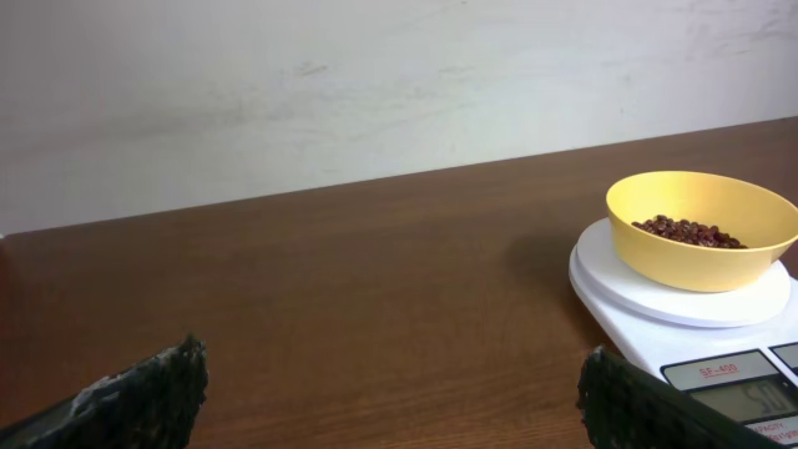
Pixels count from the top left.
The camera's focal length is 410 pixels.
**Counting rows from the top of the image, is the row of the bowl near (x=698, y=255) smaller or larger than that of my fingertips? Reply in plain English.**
The row number is smaller for the bowl near (x=698, y=255).

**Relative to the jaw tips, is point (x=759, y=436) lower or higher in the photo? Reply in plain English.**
Point (x=759, y=436) is lower in the photo.

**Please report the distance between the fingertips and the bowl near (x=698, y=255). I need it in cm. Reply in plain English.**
roughly 25.4 cm

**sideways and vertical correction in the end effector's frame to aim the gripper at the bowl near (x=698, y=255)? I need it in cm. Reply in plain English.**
You'd move 19.3 cm to the right and 5.8 cm down.

